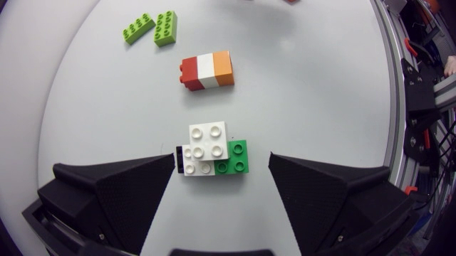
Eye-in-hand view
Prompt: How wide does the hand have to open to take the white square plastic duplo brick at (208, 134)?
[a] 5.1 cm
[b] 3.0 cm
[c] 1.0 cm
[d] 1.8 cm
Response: b

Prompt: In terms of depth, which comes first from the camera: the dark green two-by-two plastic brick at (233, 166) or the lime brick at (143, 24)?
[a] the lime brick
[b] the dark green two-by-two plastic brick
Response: b

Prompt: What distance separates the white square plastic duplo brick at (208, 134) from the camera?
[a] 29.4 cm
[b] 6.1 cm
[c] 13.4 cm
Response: c

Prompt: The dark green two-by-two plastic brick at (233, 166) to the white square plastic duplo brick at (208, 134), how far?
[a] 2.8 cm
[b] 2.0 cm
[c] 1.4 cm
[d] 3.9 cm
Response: d

